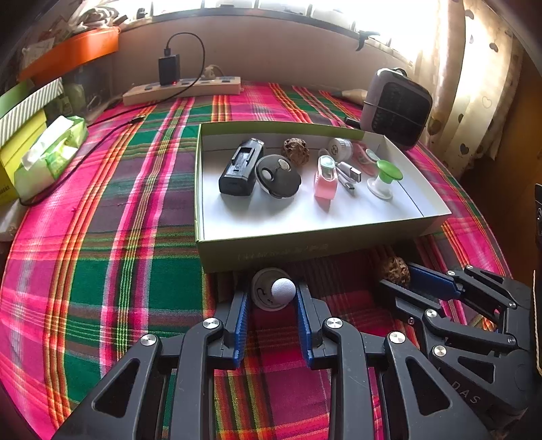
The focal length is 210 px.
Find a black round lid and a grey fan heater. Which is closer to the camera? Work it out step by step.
Black round lid: at (278, 176), depth ≈ 16.9 cm
Grey fan heater: at (396, 108), depth ≈ 24.7 cm
Depths: 16.9 < 24.7
Closer: black round lid
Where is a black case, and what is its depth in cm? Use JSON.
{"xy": [239, 168], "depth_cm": 16.5}
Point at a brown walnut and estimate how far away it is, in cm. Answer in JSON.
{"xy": [295, 151], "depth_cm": 19.1}
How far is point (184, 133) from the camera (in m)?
0.231
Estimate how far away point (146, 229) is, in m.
0.143
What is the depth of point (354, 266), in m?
0.150
